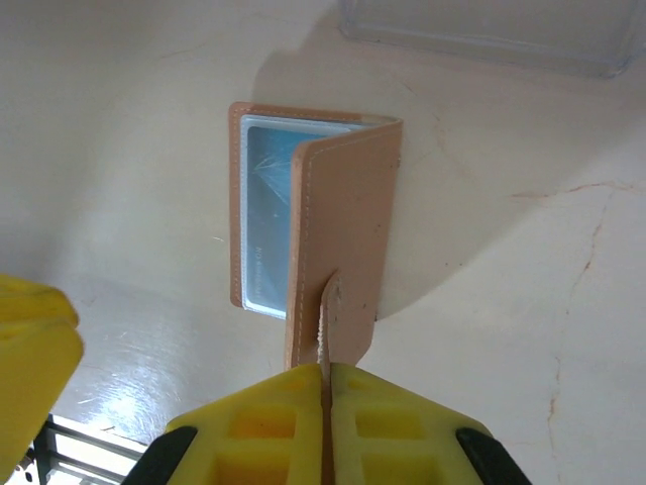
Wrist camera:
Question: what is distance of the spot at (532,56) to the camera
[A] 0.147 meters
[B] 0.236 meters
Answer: [A]

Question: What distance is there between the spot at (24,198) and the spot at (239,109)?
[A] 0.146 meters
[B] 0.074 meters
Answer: [A]

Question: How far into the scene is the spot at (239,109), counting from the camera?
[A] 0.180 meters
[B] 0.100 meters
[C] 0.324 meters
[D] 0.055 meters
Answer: [A]

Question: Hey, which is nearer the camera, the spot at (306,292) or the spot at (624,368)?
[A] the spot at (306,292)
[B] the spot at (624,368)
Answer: [A]

